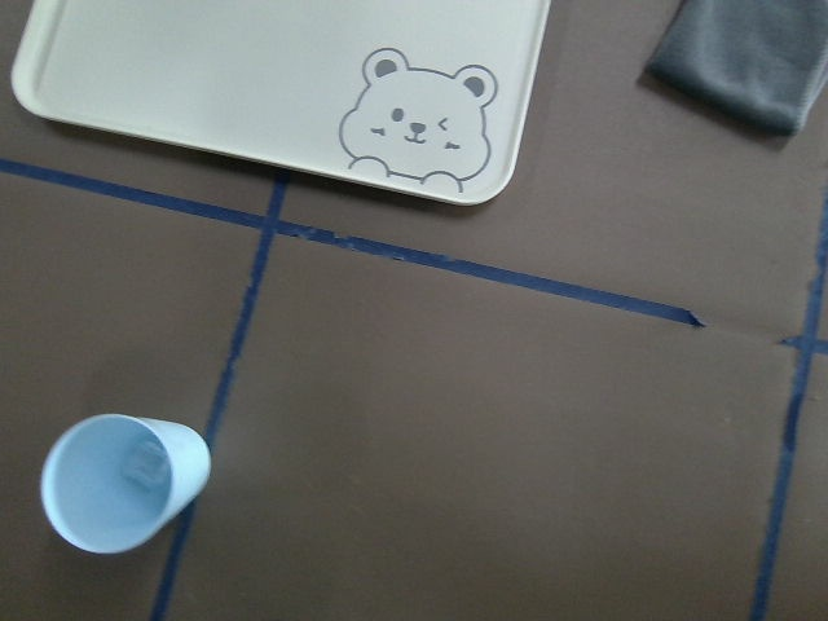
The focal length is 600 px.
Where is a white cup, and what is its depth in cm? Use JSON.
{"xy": [122, 472], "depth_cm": 40.4}
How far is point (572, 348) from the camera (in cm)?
42.4
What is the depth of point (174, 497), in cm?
33.7
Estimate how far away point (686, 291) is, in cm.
42.7
